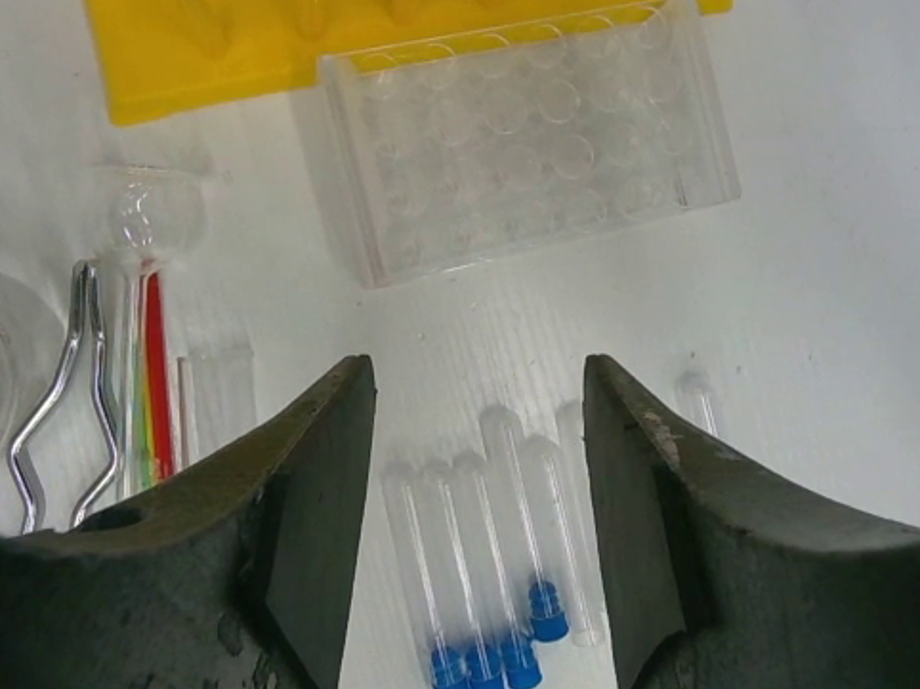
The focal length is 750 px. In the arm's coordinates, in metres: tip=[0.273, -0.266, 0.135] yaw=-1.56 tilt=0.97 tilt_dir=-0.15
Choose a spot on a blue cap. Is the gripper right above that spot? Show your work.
Blue cap: at (548, 625)
Going straight down, the gripper lands at: (402, 351)
Gap right in the image ≈ 0.053 m
Gap up in the image ≈ -0.099 m
Image right, in the arm's axes = (cos(yaw), sin(yaw)) = (cos(-1.56), sin(-1.56)) = (0.011, -1.000)
Image up, in the arm's axes = (-sin(yaw), cos(yaw)) = (1.000, 0.011)
Move = gap right * image right + gap up * image up = 0.053 * (0.011, -1.000) + (-0.099) * (1.000, 0.011) = (-0.098, -0.054) m
Target = tip + move = (0.273, -0.266) + (-0.098, -0.054) = (0.175, -0.320) m
Length of the move = sqrt((-0.098)^2 + (-0.054)^2) = 0.112 m
Lined up (within 0.02 m)? 0.112 >= 0.02, so no
